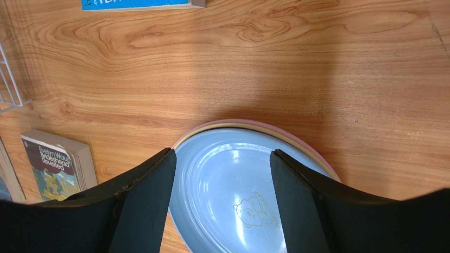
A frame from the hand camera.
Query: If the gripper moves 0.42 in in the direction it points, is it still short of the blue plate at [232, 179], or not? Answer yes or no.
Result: Yes
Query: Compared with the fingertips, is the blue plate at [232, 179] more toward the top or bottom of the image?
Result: The blue plate at [232, 179] is closer to the bottom edge than the fingertips.
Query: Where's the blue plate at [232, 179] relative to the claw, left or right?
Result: The blue plate at [232, 179]? right.
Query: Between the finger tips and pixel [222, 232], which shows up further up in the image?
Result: In the image, the finger tips appear further up.
